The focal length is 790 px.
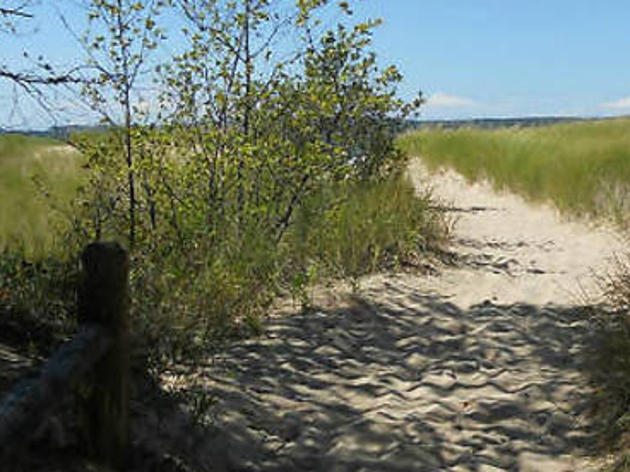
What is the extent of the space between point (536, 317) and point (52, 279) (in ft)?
11.9

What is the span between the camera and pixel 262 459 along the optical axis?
13.8 ft

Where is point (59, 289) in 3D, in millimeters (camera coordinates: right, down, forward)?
(-1577, 333, 5260)

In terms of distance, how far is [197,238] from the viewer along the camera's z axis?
6.68 meters

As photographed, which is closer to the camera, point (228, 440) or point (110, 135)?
point (228, 440)

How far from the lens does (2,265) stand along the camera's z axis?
5306 mm

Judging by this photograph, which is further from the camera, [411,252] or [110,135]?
[411,252]

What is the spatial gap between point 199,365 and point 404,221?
4.01 metres

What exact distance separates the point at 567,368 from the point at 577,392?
16.5 inches

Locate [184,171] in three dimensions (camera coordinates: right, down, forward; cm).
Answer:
(-111, -56, 708)

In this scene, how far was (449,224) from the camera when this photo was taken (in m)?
10.0

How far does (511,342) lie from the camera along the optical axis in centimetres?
577

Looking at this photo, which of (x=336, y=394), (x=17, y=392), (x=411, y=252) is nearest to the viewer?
(x=17, y=392)

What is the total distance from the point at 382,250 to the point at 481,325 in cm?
197

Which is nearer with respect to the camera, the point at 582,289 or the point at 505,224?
the point at 582,289

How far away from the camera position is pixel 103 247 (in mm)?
3346

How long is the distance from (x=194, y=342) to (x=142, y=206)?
2.29 m

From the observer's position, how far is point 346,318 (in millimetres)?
6311

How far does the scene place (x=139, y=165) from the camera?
6661mm

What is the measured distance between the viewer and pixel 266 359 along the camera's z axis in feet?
17.7

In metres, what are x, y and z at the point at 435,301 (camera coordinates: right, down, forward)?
(1.07, 0.58, 6.91)

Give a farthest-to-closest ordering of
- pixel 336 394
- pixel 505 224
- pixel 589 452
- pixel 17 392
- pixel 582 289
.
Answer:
pixel 505 224
pixel 582 289
pixel 336 394
pixel 589 452
pixel 17 392

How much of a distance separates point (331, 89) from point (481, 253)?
8.97ft
